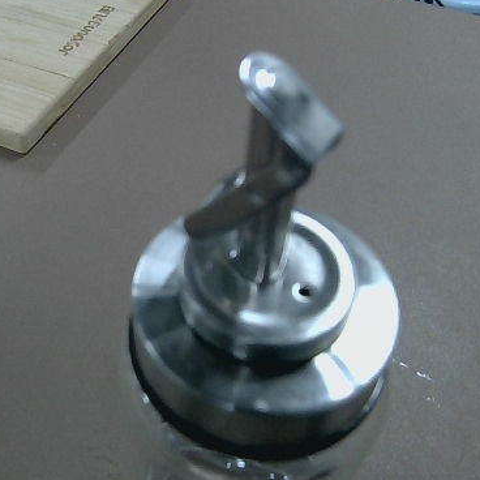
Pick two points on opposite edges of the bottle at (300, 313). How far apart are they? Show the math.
Actual size ≈ 4.9 cm
Edges: (132, 296), (398, 324)
Size in the image = √((398 − 132)² + (324 − 296)²) = 267 px
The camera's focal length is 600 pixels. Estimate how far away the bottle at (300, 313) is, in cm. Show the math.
Distance from the camera = focal length × actual size / size in the image = 600 × 4.9 / 267 = 11.0 cm
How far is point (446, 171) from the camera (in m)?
0.364
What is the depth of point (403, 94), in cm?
41.2
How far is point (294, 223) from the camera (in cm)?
11.7
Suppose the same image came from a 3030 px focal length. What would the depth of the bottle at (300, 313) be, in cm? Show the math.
Distance from the camera = focal length × actual size / size in the image = 3030 × 4.9 / 267 = 55.6 cm
